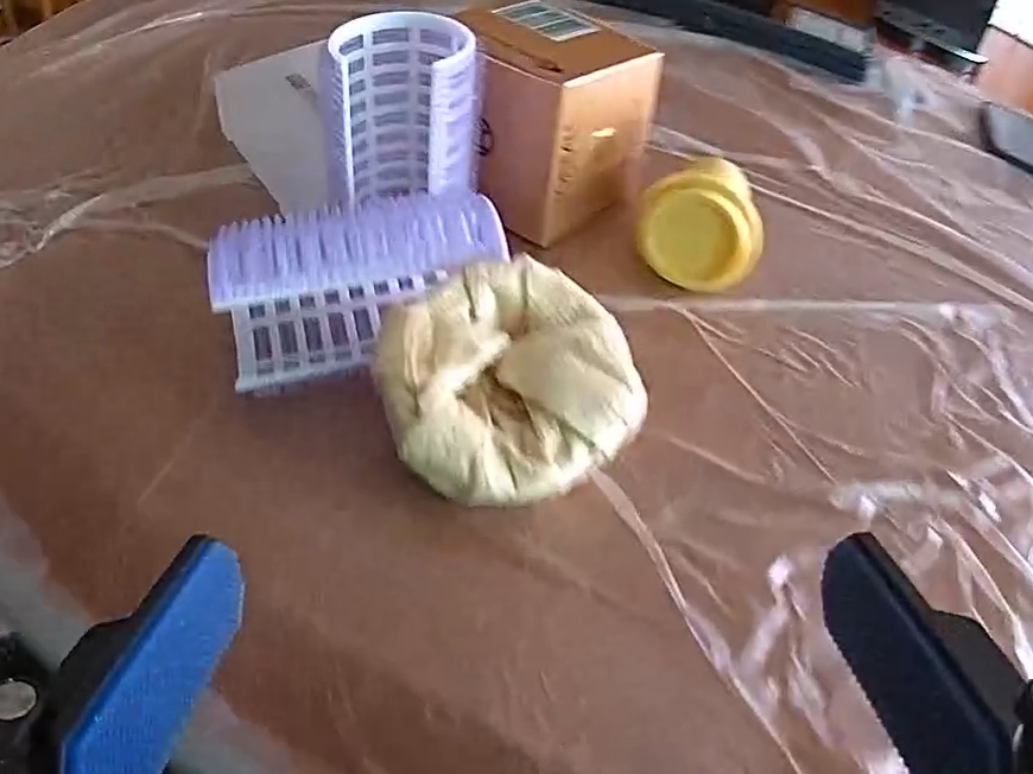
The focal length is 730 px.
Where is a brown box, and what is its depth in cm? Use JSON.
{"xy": [572, 116], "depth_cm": 19.8}
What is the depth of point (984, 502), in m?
0.177
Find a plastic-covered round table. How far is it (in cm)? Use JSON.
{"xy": [869, 451], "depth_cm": 18.6}
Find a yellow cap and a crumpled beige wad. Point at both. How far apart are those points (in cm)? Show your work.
Yellow cap: pixel (702, 228), depth ~ 20.6 cm
Crumpled beige wad: pixel (509, 382), depth ~ 15.8 cm
Gap in the image plane ~ 6.8 cm
Depth gap = 20.6 - 15.8 = 4.8 cm
Distance = sqrt(gap in the image plane**2 + depth gap**2) = sqrt(6.8**2 + 4.8**2) = 8.3 cm
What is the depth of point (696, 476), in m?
0.177
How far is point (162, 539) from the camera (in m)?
0.152
